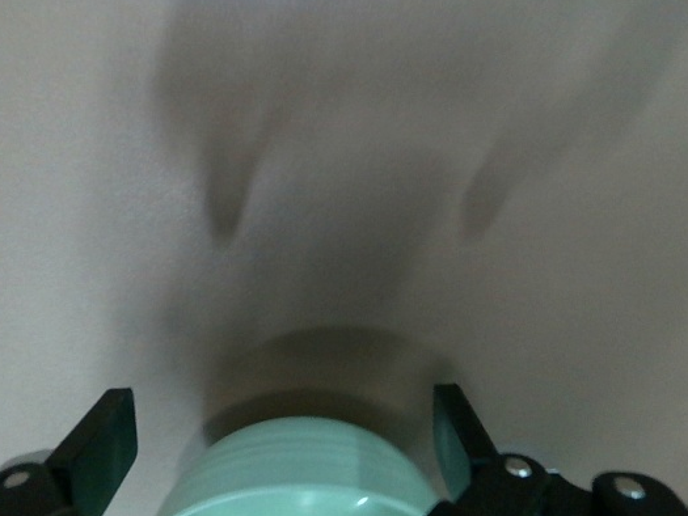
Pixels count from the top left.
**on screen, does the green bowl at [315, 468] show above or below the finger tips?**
below

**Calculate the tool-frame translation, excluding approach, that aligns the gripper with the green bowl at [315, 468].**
right by 9 mm, down by 34 mm

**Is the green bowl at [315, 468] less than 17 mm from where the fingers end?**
no

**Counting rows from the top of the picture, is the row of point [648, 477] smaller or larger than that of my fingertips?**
larger

